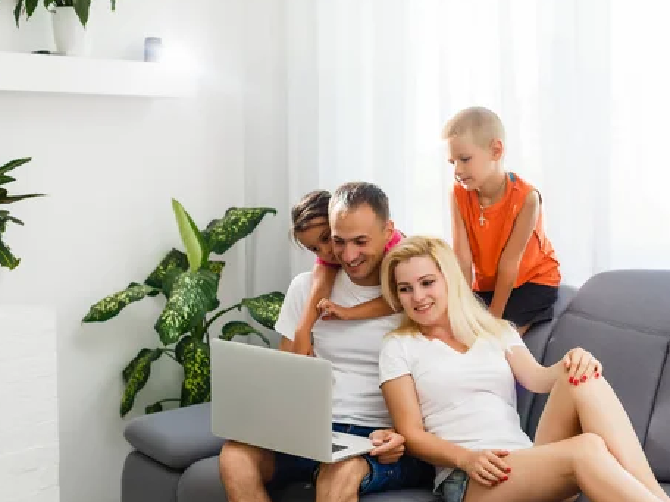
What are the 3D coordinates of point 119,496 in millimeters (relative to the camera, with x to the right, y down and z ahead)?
(-728, 832, 3836)

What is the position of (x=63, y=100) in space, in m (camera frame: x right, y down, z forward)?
(-0.86, -0.48, 3.58)

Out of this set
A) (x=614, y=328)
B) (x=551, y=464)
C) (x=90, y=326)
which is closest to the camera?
(x=551, y=464)

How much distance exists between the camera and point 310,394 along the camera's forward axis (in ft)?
8.33

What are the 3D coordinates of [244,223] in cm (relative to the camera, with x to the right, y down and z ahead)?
(-30, -9, 379)

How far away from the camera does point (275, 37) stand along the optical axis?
4060 mm

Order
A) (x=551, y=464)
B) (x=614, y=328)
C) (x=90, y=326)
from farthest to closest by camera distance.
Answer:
1. (x=90, y=326)
2. (x=614, y=328)
3. (x=551, y=464)

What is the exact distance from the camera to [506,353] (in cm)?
278

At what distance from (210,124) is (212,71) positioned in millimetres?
188

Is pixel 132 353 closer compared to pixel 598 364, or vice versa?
pixel 598 364

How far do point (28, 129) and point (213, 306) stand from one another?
31.1 inches

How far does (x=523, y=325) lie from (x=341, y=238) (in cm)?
60

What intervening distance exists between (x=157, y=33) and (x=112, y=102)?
0.31 m

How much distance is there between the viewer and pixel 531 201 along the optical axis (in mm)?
2959

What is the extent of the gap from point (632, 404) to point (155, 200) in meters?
1.81

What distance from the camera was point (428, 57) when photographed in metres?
3.56

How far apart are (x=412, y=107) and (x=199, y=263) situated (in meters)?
0.85

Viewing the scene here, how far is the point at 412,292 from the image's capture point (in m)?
2.73

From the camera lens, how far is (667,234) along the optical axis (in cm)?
307

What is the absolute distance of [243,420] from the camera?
2.76 meters

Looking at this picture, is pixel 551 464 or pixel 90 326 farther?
pixel 90 326

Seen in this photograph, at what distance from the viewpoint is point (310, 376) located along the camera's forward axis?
2536 millimetres

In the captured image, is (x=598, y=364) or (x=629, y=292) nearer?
(x=598, y=364)
